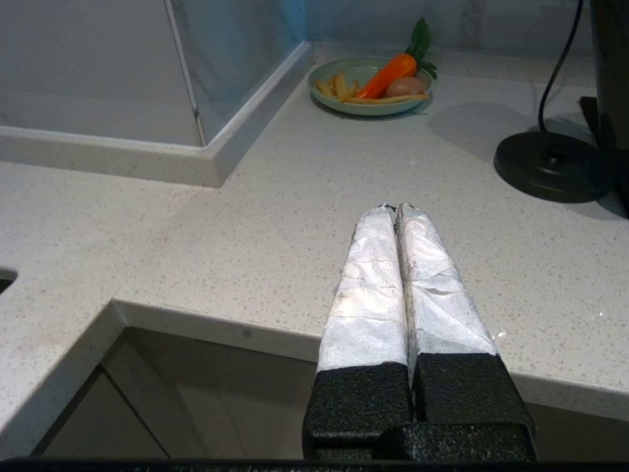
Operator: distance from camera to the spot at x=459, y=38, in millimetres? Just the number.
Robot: 705
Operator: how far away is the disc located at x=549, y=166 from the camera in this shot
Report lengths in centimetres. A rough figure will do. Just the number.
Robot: 47
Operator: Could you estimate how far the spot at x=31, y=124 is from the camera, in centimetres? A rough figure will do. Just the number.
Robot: 53
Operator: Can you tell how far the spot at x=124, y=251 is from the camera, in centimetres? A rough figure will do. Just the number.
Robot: 43
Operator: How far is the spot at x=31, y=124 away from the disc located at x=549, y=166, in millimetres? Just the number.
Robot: 611
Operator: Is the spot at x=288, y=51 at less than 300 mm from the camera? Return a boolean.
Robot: false
